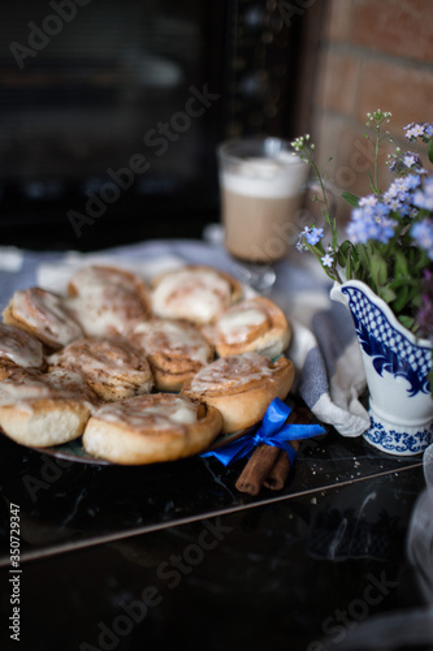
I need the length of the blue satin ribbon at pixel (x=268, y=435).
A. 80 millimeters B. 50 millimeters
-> A
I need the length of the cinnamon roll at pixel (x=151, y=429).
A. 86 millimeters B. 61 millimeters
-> A
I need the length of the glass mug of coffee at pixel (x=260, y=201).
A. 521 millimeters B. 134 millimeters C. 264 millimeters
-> B
